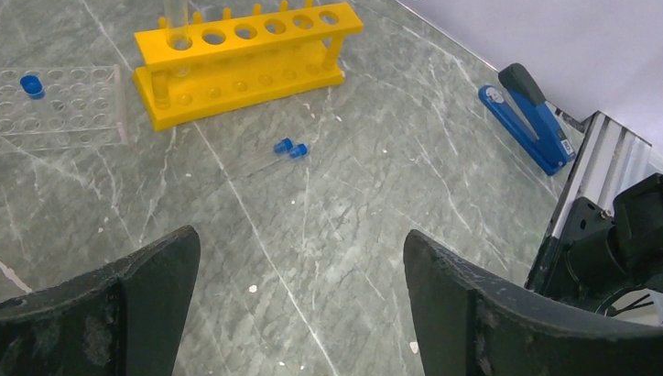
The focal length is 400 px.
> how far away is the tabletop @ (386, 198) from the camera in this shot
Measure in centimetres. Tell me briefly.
The tabletop @ (386, 198) appears at a camera distance of 44.2 centimetres.
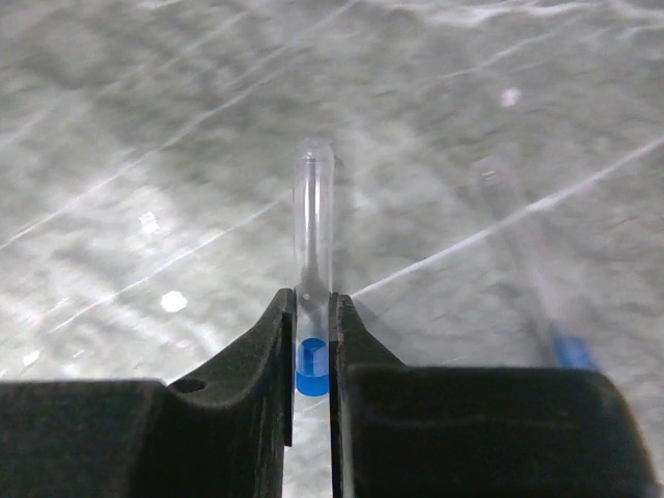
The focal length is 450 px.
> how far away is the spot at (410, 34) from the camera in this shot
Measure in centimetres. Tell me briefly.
The spot at (410, 34) appears at a camera distance of 12.9 centimetres.
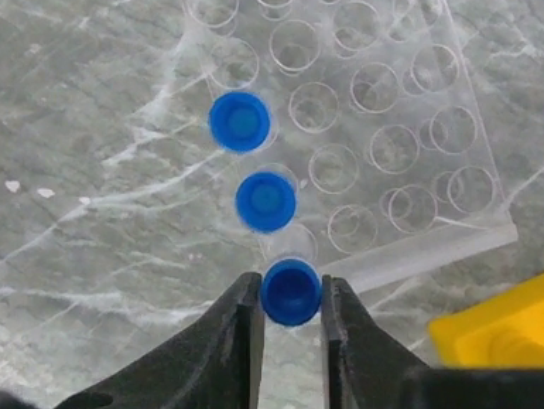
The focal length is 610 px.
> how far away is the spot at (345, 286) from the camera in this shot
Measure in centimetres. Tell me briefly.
The spot at (345, 286) appears at a camera distance of 12.9 centimetres.
